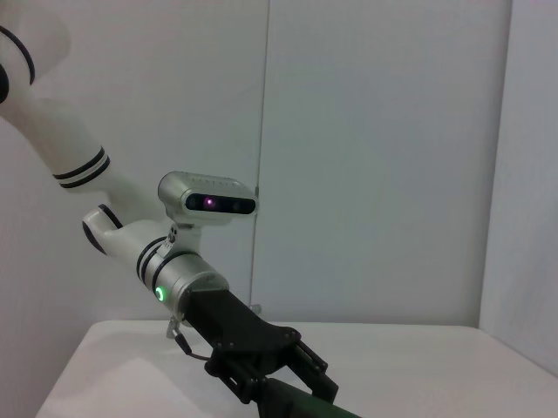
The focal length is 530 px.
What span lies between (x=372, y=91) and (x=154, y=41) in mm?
306

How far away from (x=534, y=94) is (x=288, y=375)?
1.617 ft

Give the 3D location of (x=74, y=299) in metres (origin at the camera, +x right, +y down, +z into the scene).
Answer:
(-0.286, 0.120, 0.724)

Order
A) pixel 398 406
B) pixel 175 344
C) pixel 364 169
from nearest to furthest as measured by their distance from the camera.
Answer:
1. pixel 398 406
2. pixel 175 344
3. pixel 364 169

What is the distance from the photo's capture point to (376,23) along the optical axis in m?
0.742

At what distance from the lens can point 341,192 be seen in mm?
776

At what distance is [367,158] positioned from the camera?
774 mm

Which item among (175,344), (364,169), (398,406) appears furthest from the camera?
(364,169)

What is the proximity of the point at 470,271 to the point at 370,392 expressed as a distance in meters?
0.329

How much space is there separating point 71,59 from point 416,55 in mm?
467

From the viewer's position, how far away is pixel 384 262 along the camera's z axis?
80.9 cm

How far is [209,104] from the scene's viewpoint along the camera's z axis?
0.719 m

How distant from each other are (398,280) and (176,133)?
0.399 meters

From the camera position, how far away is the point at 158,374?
1.943 feet

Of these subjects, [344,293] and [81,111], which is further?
[344,293]

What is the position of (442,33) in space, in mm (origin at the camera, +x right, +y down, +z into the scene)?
(225, -255, 762)

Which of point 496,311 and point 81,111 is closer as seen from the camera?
point 81,111

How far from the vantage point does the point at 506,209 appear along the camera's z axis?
0.770 meters

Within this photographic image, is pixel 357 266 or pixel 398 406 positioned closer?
pixel 398 406

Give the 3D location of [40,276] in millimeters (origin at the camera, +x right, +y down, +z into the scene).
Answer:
(-325, 87, 709)

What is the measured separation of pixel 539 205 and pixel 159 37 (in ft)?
1.789

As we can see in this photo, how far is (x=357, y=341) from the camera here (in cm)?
73.7

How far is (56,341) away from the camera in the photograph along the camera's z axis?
28.60 inches
